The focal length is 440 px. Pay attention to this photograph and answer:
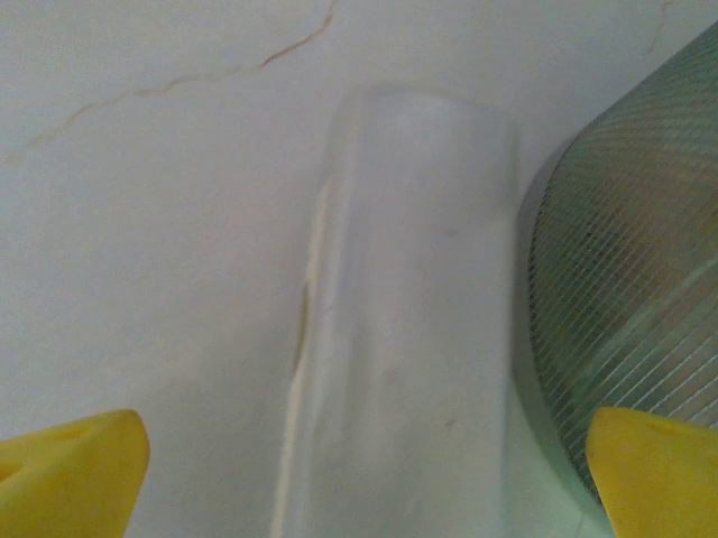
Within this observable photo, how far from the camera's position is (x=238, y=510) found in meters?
0.141

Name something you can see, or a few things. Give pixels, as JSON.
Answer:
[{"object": "clear bottle", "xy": [415, 280]}]

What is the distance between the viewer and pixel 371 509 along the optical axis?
0.494ft

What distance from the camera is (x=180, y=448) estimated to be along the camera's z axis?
0.460 feet

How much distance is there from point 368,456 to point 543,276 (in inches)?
3.64

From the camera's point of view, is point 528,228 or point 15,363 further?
point 528,228

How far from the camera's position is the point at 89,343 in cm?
14.0

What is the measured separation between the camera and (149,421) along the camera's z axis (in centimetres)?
14.0

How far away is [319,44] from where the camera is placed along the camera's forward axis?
0.180 m

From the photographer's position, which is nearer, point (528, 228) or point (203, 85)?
point (203, 85)

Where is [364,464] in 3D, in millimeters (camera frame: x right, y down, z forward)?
(2, 68, 153)

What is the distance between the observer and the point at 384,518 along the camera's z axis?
151mm

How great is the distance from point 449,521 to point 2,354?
0.157 m

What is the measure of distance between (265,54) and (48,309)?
121 mm

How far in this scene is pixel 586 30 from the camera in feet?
0.712

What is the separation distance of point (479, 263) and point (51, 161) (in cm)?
16.0

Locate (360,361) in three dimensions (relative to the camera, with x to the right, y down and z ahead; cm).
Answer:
(0.0, 3.4, 15.9)

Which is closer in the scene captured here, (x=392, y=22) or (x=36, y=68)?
(x=36, y=68)
